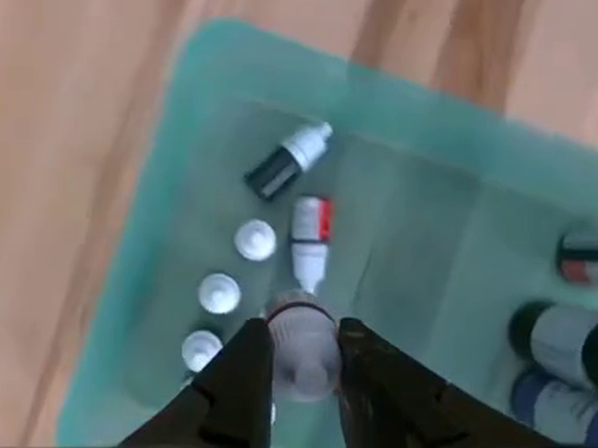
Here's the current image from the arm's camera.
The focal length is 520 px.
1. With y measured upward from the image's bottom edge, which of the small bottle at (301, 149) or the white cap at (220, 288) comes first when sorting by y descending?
the small bottle
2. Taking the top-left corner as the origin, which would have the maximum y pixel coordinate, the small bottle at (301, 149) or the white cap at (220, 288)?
the white cap
